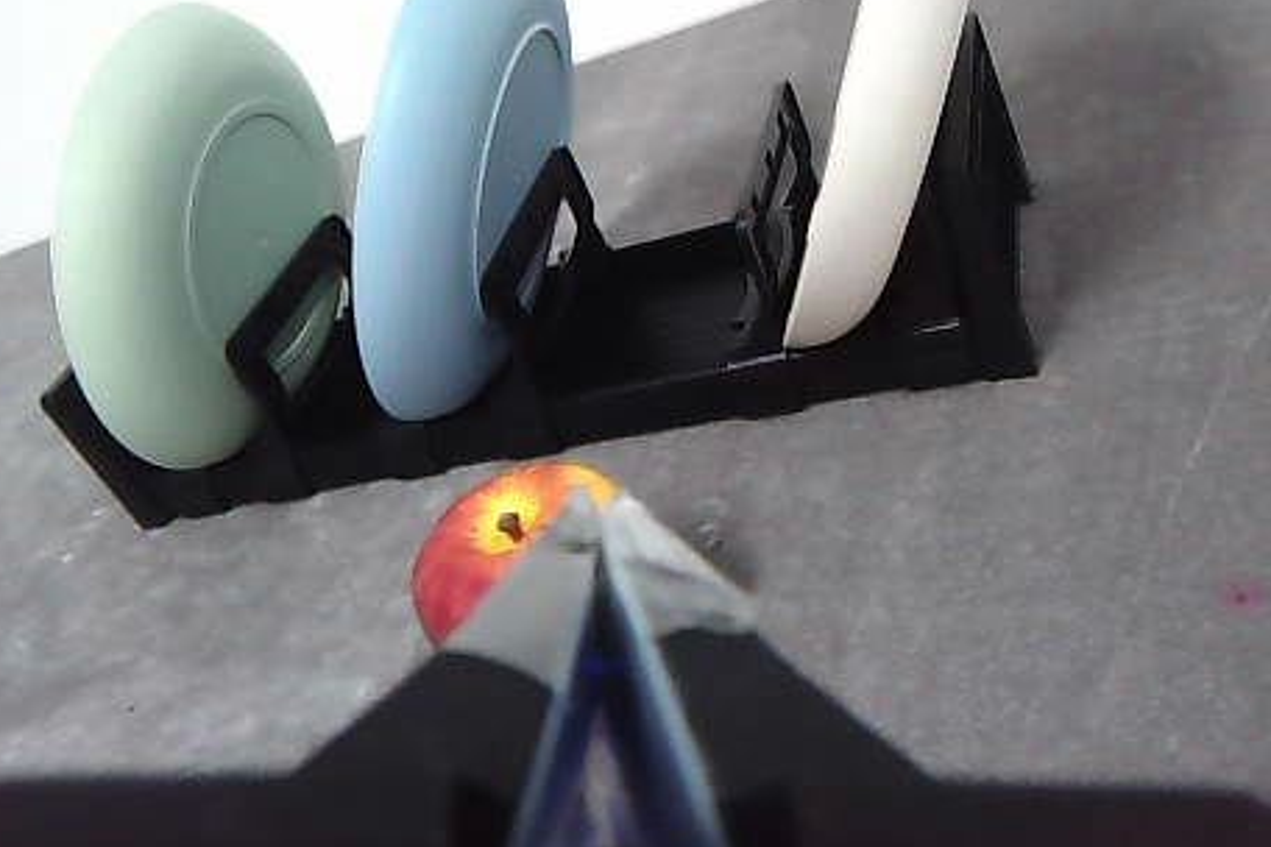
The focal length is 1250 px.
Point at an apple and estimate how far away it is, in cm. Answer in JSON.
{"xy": [497, 519], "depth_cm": 35.9}
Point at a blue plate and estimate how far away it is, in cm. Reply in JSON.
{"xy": [478, 79], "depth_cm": 40.9}
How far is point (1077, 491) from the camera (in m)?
0.360
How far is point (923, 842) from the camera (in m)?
0.055
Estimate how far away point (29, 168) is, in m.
0.999
